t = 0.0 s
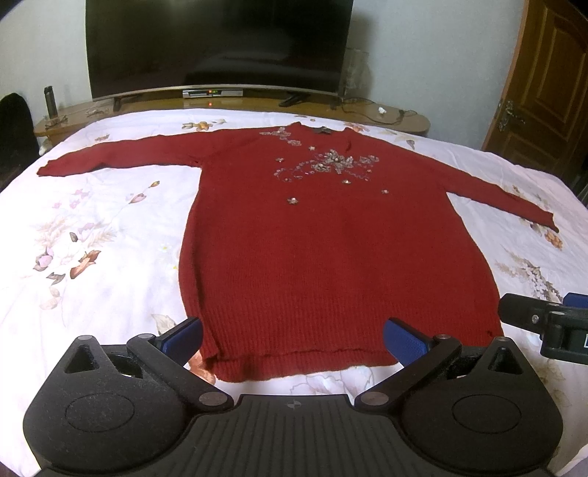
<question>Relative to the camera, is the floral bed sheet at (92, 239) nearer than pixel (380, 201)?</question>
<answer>Yes.</answer>
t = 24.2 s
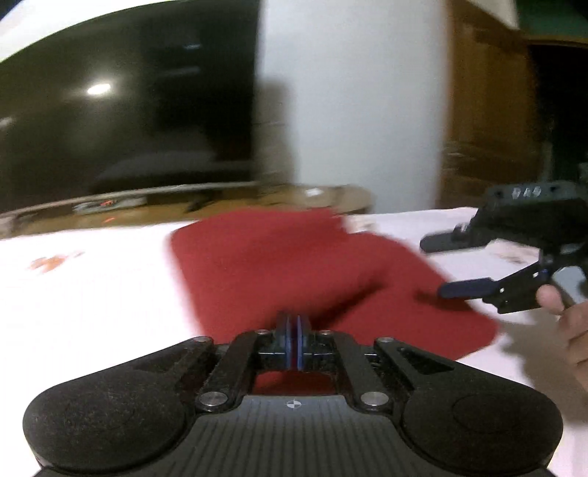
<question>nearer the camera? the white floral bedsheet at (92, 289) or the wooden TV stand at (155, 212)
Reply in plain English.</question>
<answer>Of the white floral bedsheet at (92, 289) and the wooden TV stand at (155, 212), the lower depth value goes to the white floral bedsheet.</answer>
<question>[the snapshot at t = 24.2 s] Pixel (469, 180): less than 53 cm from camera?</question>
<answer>No.</answer>
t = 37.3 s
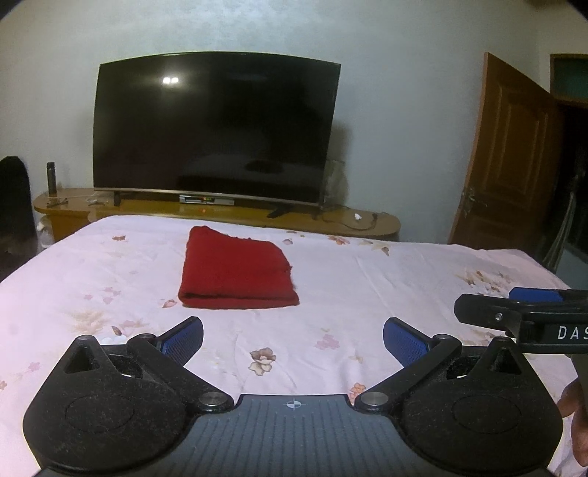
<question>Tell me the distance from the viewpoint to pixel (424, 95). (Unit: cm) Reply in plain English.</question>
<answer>Measured from the camera, pixel (424, 95) is 130.5 cm away.</answer>
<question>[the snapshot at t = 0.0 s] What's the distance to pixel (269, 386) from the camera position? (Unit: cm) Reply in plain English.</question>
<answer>The depth at pixel (269, 386) is 19.9 cm.</answer>
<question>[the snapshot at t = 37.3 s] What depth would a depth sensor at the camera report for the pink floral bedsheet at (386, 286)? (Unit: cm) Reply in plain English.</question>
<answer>The estimated depth of the pink floral bedsheet at (386, 286) from the camera is 56.3 cm.</answer>
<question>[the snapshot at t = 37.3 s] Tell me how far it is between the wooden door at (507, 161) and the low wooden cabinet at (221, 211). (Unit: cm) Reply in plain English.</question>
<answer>The real-world distance between the wooden door at (507, 161) and the low wooden cabinet at (221, 211) is approximately 175.7 cm.</answer>
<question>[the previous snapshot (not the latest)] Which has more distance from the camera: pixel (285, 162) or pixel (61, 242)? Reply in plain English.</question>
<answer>When pixel (61, 242) and pixel (285, 162) are compared by camera distance, the farther is pixel (285, 162).</answer>
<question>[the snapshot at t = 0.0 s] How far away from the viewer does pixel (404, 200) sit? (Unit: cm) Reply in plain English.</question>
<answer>Along the camera's viewing axis, pixel (404, 200) is 41.5 cm out.</answer>
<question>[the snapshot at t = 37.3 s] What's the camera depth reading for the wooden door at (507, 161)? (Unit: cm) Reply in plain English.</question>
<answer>The camera sees the wooden door at (507, 161) at a depth of 133.2 cm.</answer>
